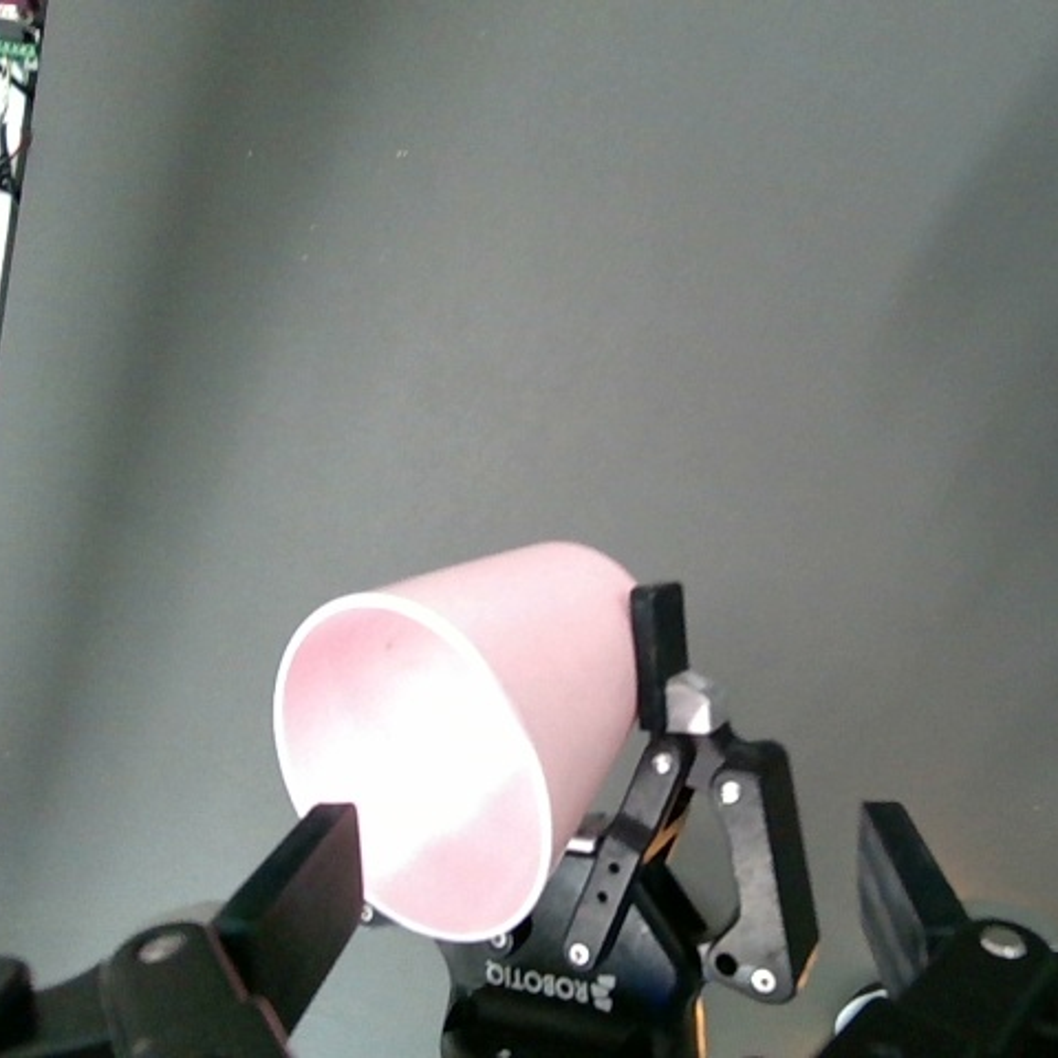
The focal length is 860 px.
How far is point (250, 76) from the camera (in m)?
0.545
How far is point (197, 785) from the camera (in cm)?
80.4
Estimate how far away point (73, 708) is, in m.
0.786
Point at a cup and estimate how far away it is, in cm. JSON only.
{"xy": [457, 730], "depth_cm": 22.0}
